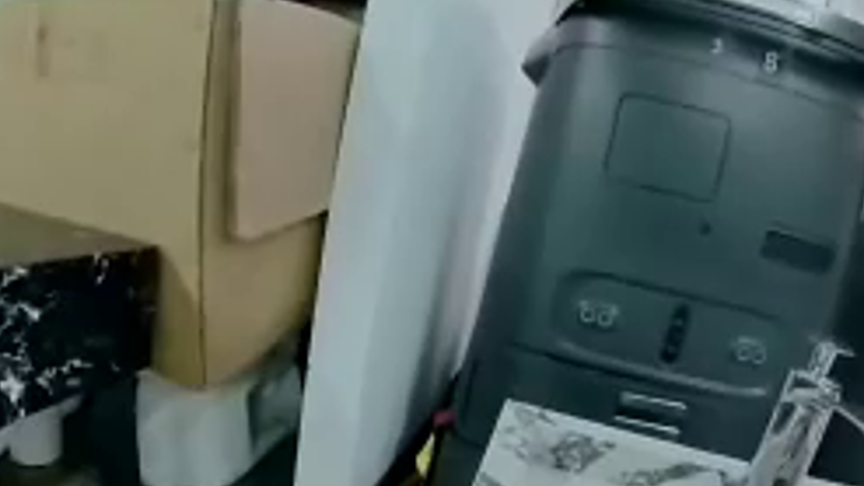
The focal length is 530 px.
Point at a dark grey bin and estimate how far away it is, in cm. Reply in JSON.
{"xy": [715, 256], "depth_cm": 72.4}
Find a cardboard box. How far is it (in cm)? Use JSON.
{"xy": [155, 152], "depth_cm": 51.6}
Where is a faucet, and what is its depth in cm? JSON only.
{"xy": [799, 445], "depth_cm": 36.7}
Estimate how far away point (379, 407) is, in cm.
87.5
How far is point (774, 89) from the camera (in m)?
0.667
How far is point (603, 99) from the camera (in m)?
0.716
